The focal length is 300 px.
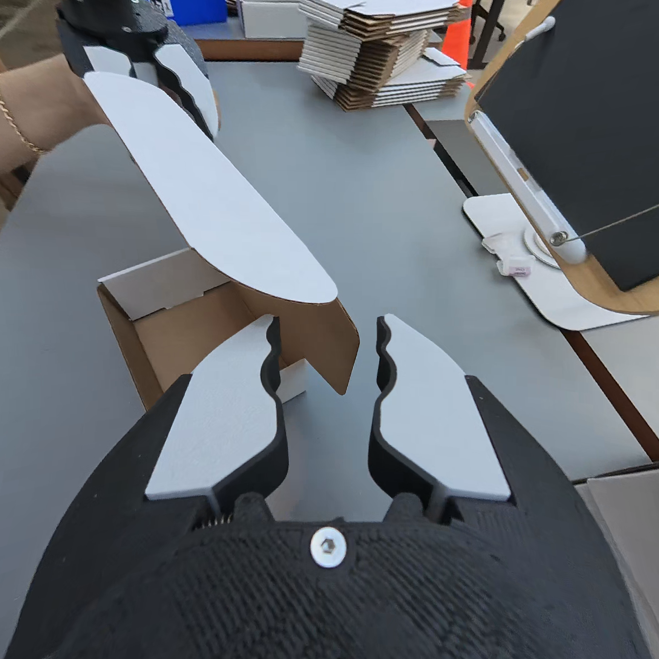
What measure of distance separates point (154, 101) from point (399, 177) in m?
0.360

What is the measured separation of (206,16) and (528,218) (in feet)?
2.732

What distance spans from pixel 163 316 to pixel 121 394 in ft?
0.264

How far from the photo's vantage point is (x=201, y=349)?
0.279 metres

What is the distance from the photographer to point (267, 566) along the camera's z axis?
0.154 feet

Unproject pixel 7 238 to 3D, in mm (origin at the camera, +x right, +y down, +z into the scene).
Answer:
(-358, -100, 338)

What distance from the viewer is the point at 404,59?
0.564 m

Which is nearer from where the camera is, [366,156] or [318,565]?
[318,565]

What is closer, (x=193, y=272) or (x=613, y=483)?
(x=613, y=483)

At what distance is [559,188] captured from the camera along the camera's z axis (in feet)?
0.833

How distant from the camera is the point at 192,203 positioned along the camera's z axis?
0.123 metres

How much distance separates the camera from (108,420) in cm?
24.0

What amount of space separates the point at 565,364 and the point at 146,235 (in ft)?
1.540

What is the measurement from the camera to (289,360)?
257mm

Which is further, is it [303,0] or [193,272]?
[303,0]

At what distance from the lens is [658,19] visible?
223 millimetres

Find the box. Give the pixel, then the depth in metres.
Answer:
(185, 326), 0.292 metres

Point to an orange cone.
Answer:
[460, 24]

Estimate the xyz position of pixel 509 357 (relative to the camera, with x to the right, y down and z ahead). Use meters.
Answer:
(0.175, 0.028, 0.295)
